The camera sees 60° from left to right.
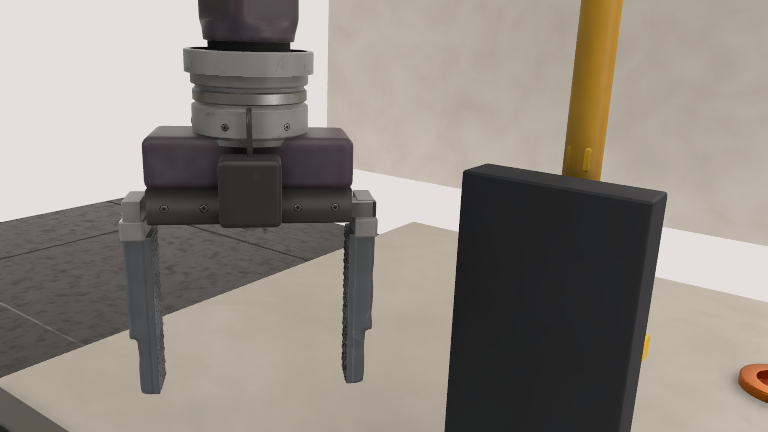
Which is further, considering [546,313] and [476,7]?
[476,7]

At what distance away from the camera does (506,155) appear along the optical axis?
4.696 m

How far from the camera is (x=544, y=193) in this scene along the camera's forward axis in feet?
1.332

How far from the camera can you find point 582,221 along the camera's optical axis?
15.57 inches

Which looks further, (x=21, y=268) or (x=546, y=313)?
(x=21, y=268)

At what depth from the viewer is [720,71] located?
12.540 feet

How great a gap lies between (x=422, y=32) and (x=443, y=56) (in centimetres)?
24.7

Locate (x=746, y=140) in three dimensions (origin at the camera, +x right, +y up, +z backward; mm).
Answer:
(2059, 429, -3816)

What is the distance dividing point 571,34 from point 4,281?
11.344ft

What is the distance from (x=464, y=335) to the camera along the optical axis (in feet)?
1.511

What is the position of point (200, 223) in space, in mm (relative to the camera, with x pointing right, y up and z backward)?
(-100, -4, -365)

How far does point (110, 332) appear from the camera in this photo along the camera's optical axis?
2.491m

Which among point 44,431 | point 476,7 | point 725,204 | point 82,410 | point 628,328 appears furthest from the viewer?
point 476,7

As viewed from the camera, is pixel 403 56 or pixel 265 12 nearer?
pixel 265 12

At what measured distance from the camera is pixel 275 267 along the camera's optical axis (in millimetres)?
3221

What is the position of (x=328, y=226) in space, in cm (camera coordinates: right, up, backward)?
(-32.3, -6.1, -391.1)

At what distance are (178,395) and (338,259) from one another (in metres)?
0.425

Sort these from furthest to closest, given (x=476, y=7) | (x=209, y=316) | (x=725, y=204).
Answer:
(x=476, y=7) > (x=725, y=204) > (x=209, y=316)

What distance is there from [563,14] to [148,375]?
4308mm

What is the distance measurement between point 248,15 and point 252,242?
10.842ft

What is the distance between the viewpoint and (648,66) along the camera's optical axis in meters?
4.040

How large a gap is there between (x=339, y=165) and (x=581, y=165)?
6.49 inches

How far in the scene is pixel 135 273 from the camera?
37.7cm
